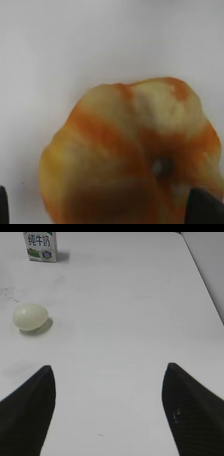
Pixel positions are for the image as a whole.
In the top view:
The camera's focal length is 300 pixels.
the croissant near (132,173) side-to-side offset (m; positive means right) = 0.016
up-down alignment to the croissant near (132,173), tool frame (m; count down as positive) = -0.007
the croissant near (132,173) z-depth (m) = 0.135
